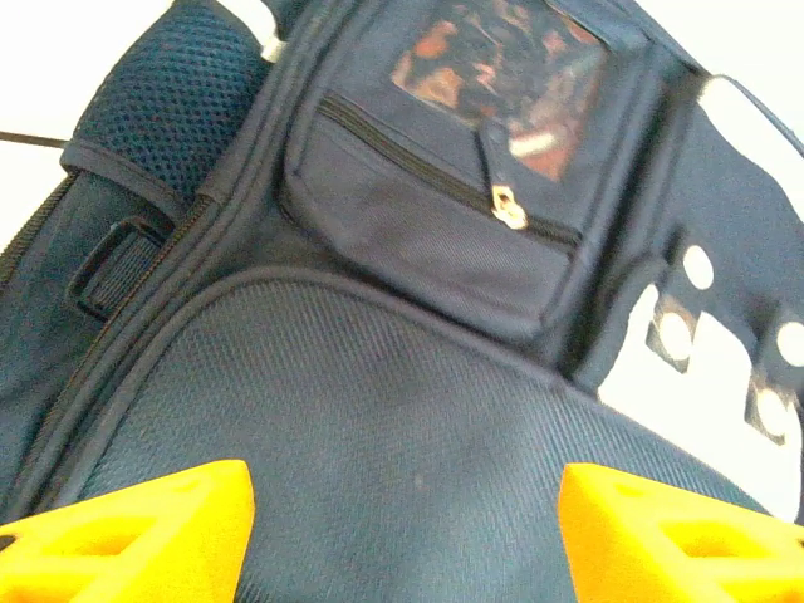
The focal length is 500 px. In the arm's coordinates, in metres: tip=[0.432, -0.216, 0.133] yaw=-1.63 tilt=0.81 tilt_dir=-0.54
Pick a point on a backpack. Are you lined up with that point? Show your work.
Backpack: at (369, 264)
Where the gripper would land if lowered vertically: (329, 466)
Gap right in the image ≈ 0.011 m
Gap up in the image ≈ 0.060 m
Image right, in the arm's axes = (cos(yaw), sin(yaw)) = (cos(-1.63), sin(-1.63)) = (-0.059, -0.998)
Image up, in the arm's axes = (-sin(yaw), cos(yaw)) = (0.998, -0.059)
Move = gap right · image right + gap up · image up = 0.011 · (-0.059, -0.998) + 0.060 · (0.998, -0.059) = (0.059, -0.015) m
Target = tip + move = (0.432, -0.216) + (0.059, -0.015) = (0.491, -0.231) m
Distance to move = √(0.059² + (-0.015)²) = 0.061 m
Lined up (within 0.02 m)? 0.061 ≥ 0.02, so no
